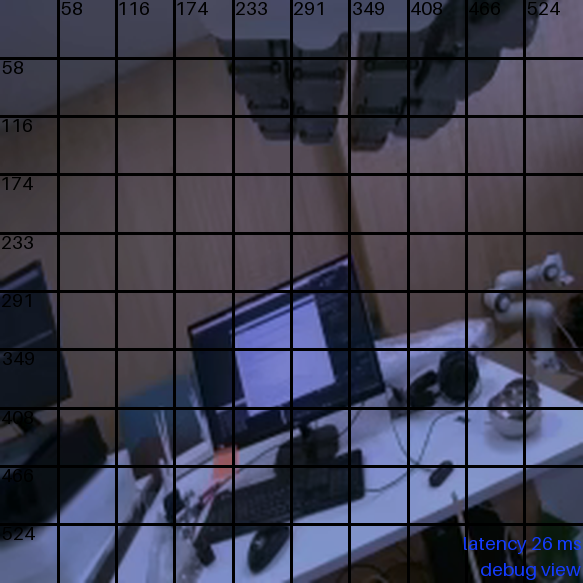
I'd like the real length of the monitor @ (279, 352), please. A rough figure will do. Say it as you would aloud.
Five hundred thirty-six millimetres
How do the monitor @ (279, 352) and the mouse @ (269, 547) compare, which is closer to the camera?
The mouse
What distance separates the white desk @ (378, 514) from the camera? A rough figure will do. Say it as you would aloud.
Seven hundred fifty millimetres
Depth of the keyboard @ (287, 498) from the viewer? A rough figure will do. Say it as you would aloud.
Eight hundred ninety-seven millimetres
